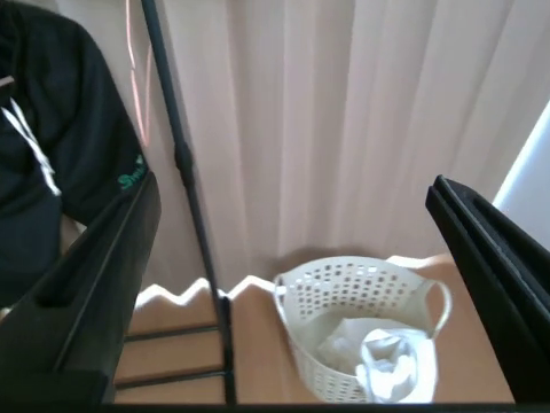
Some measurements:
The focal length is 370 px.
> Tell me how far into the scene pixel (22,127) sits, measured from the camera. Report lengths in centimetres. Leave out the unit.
60.0
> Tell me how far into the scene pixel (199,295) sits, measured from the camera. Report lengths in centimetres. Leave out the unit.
146.6
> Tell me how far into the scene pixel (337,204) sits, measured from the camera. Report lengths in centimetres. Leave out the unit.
124.6
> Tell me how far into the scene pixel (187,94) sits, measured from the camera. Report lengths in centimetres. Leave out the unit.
86.1
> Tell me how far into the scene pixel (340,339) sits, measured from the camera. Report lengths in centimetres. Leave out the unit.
110.5
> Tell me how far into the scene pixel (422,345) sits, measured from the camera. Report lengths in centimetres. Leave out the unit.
92.9
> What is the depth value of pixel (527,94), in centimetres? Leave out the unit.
105.4
